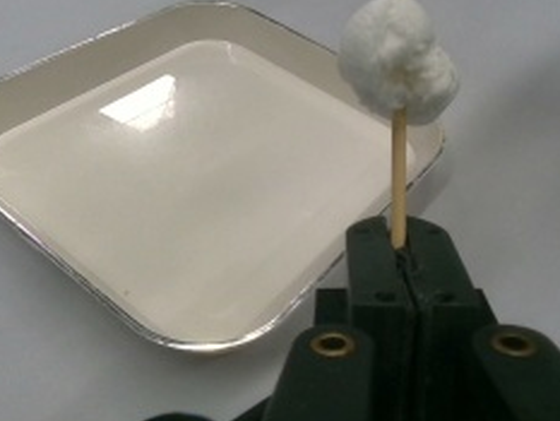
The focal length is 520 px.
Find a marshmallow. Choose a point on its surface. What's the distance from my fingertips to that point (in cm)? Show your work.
Where the fingertips would meet: pixel (386, 261), depth ≈ 11.2 cm
Marshmallow: pixel (397, 68), depth ≈ 9.3 cm
Ahead = object depth - fingertip depth = 9.3 - 11.2 = -1.9 cm
Right of the fingertips ≈ 0.0 cm
Down from the fingertips ≈ -3.6 cm
Total distance = sqrt(ahead^2 + right^2 + down^2) = sqrt((-1.9)^2 + 0.0^2 + (-3.6)^2) = 4.1 cm
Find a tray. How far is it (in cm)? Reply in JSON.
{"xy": [174, 152], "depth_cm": 20.8}
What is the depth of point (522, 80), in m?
0.281
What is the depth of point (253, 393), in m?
0.151
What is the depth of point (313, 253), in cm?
18.5
